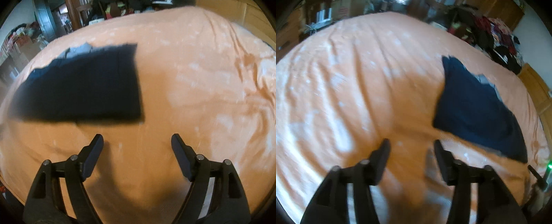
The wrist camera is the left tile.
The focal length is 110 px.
**please estimate depth for the orange bedsheet at (190, 103)**
13.8 centimeters

**please estimate depth for the point at (214, 105)**
13.0 centimeters

**please estimate depth for the point at (201, 110)**
13.0 centimeters

**please estimate depth for the point at (107, 51)**
19.6 centimeters

**please estimate depth for the point at (131, 60)**
17.3 centimeters

**please estimate depth for the point at (66, 47)**
35.0 centimeters

